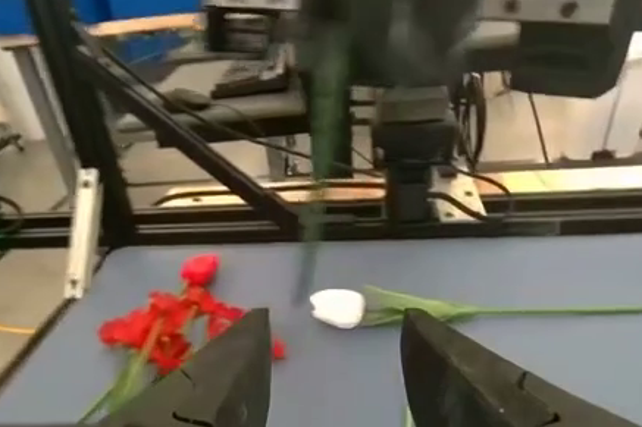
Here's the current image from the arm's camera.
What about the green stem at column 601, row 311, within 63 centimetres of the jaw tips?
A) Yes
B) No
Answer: A)
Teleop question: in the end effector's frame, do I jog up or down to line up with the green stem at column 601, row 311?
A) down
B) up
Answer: A)
